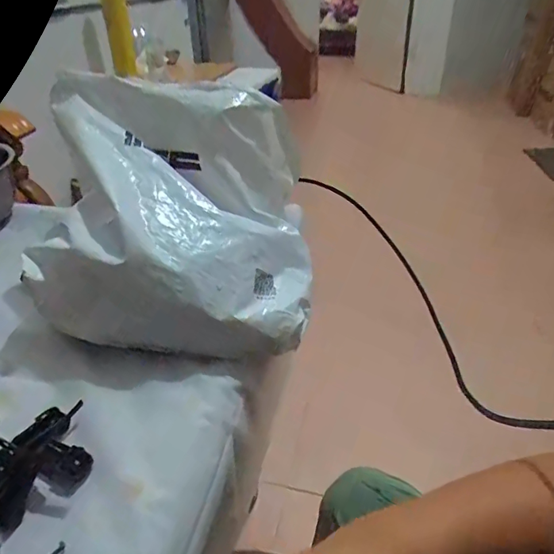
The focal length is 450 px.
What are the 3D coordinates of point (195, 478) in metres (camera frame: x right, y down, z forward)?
(-0.062, 0.154, 0.348)

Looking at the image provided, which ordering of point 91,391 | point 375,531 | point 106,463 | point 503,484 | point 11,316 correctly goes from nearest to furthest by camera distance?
point 375,531
point 503,484
point 106,463
point 91,391
point 11,316

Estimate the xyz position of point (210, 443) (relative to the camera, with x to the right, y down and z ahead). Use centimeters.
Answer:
(-5.5, 13.7, 37.4)

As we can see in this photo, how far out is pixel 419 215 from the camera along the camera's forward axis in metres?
0.66

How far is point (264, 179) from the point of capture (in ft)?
1.76

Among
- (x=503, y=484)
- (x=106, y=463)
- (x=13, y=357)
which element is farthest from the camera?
(x=13, y=357)

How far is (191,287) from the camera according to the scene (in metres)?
0.41

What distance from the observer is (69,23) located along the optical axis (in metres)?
1.78

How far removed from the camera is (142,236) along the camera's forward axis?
0.41 metres

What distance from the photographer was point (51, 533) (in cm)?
30.8

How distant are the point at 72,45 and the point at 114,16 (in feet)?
0.68

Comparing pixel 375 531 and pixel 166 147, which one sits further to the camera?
pixel 166 147

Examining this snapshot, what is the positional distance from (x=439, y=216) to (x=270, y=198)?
0.854ft

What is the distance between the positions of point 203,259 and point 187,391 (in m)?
0.12

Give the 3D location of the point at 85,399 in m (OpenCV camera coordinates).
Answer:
(-0.169, 0.108, 0.401)

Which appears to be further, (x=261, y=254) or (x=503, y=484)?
(x=261, y=254)

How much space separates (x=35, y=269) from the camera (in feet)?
1.43

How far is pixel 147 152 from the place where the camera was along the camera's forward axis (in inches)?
19.27

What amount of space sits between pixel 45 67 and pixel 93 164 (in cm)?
179.5

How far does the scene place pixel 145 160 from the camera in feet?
1.57

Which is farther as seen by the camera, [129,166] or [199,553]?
[129,166]

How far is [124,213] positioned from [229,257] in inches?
4.12

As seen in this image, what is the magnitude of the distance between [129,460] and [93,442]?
1.45 inches
